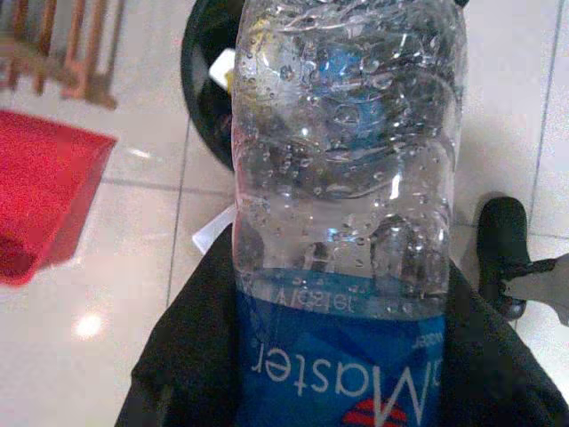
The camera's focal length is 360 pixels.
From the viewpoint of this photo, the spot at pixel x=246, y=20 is 3.3 in away.
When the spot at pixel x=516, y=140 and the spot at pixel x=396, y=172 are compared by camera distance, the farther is the spot at pixel x=516, y=140.
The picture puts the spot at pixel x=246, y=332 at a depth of 2.6 in.
